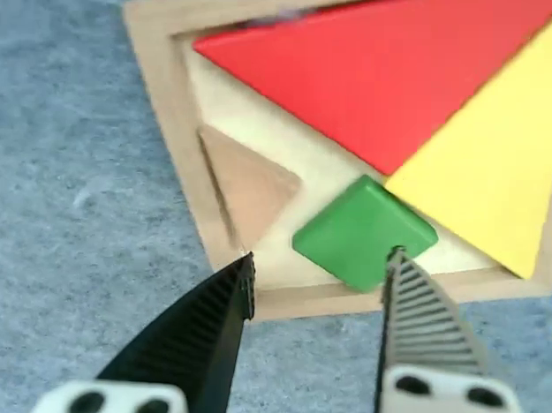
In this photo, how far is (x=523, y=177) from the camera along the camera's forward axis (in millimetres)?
120

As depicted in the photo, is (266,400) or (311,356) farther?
(266,400)

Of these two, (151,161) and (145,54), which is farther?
(151,161)

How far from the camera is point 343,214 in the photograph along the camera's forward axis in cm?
13.1

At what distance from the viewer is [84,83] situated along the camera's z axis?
123 millimetres

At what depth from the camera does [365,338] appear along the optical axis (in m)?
0.181

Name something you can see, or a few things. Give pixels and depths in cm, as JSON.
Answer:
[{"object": "red triangle", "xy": [381, 76], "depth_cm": 10.6}, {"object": "tan triangle", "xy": [249, 182], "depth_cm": 13.0}]

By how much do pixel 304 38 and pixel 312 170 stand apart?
0.143 ft

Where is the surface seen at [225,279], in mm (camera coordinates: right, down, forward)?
(-14, 21, 115)

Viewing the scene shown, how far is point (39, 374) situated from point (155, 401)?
188 mm

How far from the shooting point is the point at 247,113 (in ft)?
0.401

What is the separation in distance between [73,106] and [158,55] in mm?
39

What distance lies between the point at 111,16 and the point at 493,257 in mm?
141

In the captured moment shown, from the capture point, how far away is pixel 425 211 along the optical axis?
127 mm

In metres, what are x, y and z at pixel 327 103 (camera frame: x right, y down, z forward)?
(0.014, -0.028, 0.110)

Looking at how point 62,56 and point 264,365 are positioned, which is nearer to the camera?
point 62,56

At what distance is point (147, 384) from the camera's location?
3.11 inches

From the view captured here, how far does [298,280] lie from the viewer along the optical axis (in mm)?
161
